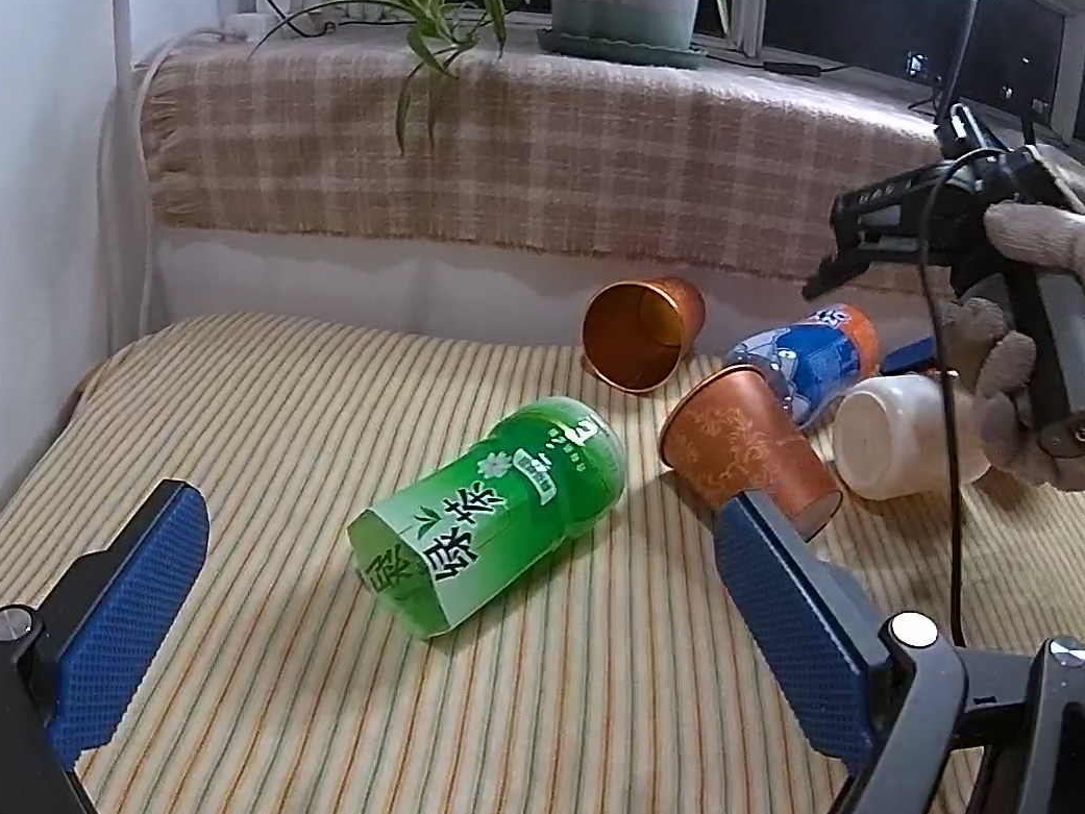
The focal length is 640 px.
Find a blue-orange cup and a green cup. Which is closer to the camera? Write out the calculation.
Blue-orange cup: pixel (808, 359), depth ≈ 32.9 cm
Green cup: pixel (488, 514), depth ≈ 23.5 cm
Depths: 23.5 < 32.9
Closer: green cup
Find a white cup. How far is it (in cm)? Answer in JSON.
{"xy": [902, 437], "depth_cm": 27.1}
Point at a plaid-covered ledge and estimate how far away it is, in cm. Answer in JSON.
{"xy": [503, 145], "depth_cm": 41.9}
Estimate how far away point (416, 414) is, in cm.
38.2
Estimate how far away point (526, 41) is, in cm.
52.8
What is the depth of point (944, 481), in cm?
27.3
